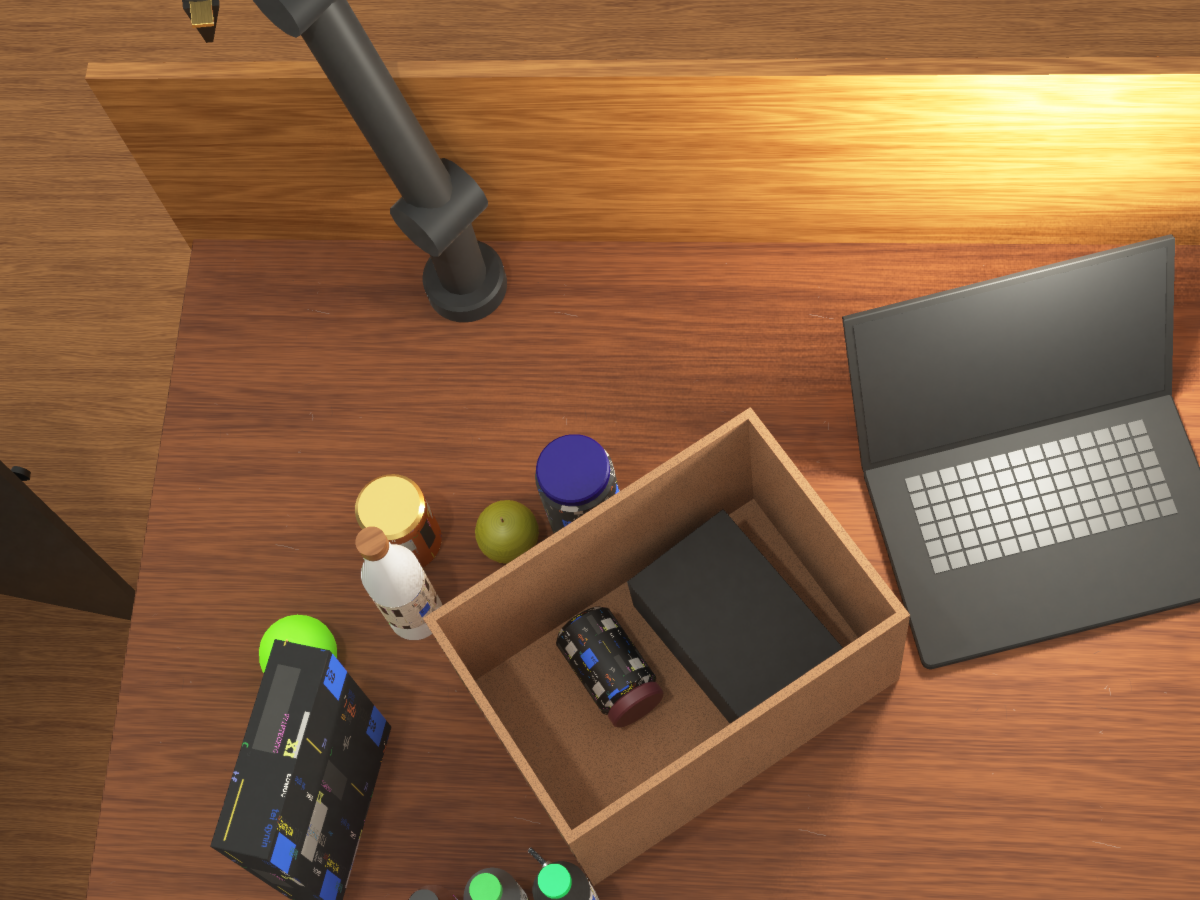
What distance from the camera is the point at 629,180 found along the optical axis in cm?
205.7

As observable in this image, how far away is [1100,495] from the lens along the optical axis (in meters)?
1.995

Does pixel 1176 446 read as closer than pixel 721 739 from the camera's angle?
No

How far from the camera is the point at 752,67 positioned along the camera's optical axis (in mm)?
1861

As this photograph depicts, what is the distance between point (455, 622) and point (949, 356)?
58.0 centimetres

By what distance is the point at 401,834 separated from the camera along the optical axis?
76.51 inches

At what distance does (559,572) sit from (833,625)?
0.308 meters

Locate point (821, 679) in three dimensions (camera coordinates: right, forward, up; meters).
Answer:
(0.207, 1.755, -0.214)

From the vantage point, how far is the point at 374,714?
1.915 m

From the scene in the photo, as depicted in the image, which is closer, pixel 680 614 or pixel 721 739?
pixel 721 739

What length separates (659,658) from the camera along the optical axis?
6.513 ft

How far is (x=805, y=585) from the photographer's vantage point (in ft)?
6.562

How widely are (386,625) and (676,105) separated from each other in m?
0.633

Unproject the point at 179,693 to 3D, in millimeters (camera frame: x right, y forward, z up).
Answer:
(-453, 2027, -262)

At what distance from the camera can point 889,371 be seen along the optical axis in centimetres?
194.7

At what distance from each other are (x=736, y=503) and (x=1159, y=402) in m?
0.470

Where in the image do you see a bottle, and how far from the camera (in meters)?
(562, 883), 1.739 meters
